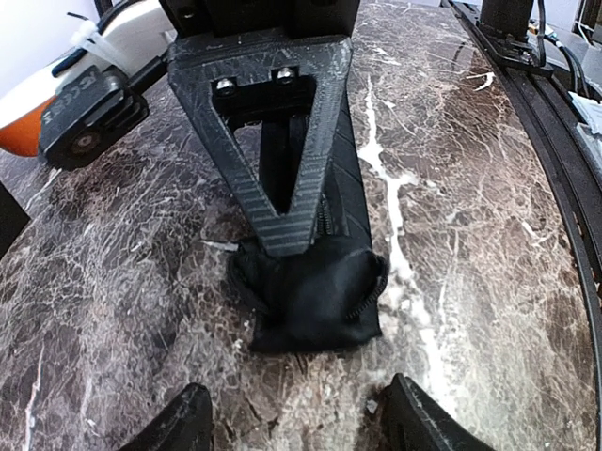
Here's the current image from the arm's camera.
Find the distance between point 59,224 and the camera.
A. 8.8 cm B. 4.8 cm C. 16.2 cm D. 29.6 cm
C
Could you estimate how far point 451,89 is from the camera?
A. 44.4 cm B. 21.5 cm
B
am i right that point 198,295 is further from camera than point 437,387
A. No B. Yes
B
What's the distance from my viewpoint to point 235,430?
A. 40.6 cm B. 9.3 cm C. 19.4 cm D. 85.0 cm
B
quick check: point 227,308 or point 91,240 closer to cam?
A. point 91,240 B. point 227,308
B
